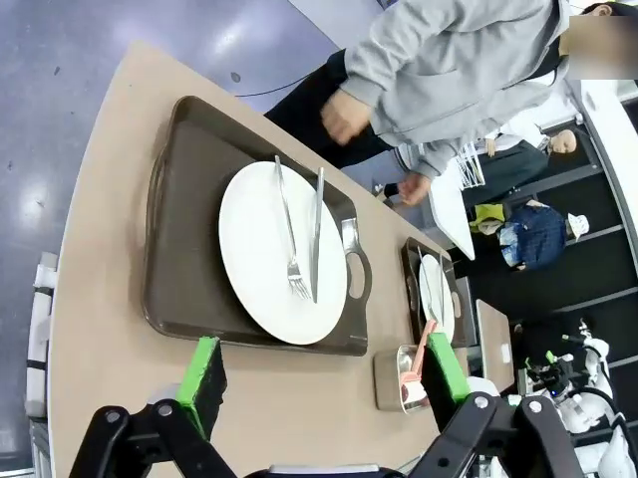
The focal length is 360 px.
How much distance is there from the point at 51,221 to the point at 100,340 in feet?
3.123

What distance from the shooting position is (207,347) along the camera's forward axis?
12.8 centimetres

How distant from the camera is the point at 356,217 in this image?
730mm

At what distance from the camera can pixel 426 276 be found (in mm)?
956

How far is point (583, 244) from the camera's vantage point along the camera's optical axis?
149.89 inches

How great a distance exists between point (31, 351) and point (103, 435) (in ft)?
3.570

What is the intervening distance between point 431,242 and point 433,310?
0.773ft

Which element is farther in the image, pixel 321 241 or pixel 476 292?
pixel 476 292

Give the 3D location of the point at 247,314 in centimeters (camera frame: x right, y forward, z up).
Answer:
(-8.4, 42.1, -8.3)

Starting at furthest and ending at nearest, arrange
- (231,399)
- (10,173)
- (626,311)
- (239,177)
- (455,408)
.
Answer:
1. (626,311)
2. (10,173)
3. (239,177)
4. (231,399)
5. (455,408)

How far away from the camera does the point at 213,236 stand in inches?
16.19

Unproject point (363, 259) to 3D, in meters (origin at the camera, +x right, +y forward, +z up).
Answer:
(0.081, 0.641, -0.027)

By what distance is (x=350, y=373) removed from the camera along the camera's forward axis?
0.565 metres

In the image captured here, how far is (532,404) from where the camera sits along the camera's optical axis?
9.0 centimetres

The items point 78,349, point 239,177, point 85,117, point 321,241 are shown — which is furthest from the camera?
point 85,117

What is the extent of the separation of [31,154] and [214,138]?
3.100 ft

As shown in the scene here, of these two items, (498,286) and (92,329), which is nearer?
(92,329)

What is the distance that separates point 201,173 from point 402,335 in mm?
544

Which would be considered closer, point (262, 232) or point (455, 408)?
point (455, 408)

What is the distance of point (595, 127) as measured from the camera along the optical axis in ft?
10.554

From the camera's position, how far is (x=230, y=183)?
0.427 meters

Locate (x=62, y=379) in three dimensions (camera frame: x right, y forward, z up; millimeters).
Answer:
(-213, 233, -113)

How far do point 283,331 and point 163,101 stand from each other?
32.5cm
